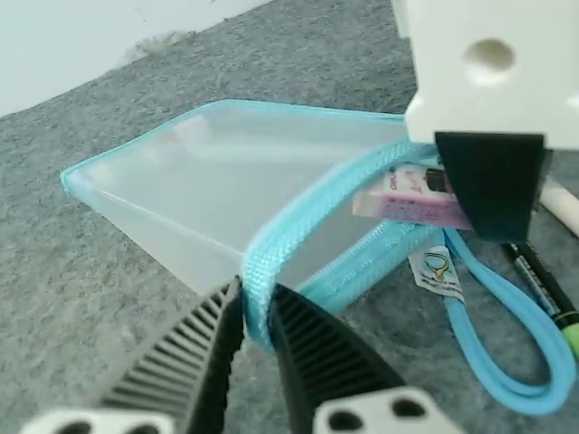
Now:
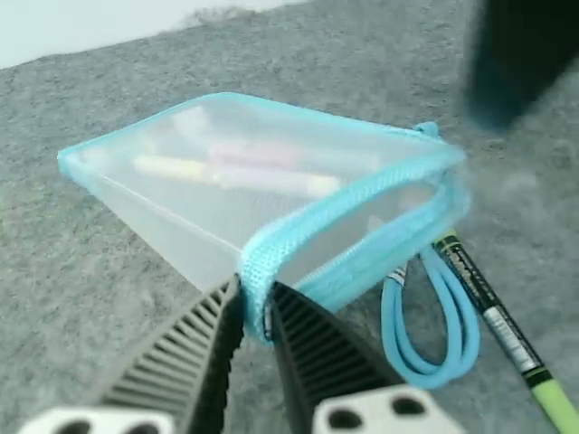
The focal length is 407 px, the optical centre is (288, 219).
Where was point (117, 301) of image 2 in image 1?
[98, 343]
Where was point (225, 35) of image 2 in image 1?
[171, 61]
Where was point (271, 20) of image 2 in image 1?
[213, 36]
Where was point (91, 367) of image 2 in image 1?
hidden
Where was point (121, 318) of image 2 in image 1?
[105, 360]
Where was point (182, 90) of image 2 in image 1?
[136, 123]
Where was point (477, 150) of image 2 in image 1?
hidden
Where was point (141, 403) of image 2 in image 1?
on the gripper
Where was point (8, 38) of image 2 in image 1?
out of view
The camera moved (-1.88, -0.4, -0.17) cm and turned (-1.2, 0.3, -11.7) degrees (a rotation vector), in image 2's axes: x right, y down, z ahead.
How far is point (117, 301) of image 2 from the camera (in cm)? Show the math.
In image 1: (98, 343)
Lens distortion: small
With the camera's turn undone = (98, 343) rotated by (1.2, -0.3, 11.7) degrees = (76, 293)
Disparity in x = 76 − 117 = -41 px
Pixels from centre = 76 − 288 = -212 px
Depth = (focal length × move right − pixels from centre × move ahead) / disparity = (407 × (-1.88) − (-212) × (-0.17)) / (-41) = (-765.16 − 36.04) / (-41) = -801.2 / (-41) = 19.5 cm
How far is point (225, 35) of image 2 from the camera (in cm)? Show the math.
In image 1: (171, 61)
Lens distortion: small
With the camera's turn undone = (171, 61) rotated by (1.2, -0.3, 11.7) degrees = (203, 30)
Disparity in x = 203 − 225 = -22 px
Pixels from centre = 203 − 288 = -85 px
Depth = (focal length × move right − pixels from centre × move ahead) / disparity = (407 × (-1.88) − (-85) × (-0.17)) / (-22) = (-765.16 − 14.45) / (-22) = -779.61 / (-22) = 35.4 cm
